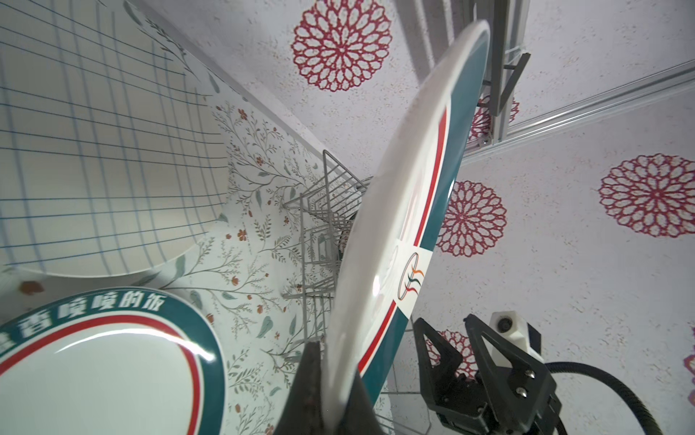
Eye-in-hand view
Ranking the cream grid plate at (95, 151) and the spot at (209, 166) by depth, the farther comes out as the spot at (209, 166).
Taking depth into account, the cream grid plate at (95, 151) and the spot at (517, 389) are 41.0 cm apart.
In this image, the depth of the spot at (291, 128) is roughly 52.6 cm.
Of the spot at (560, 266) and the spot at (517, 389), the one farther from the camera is the spot at (560, 266).
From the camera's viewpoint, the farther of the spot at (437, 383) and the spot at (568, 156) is the spot at (568, 156).
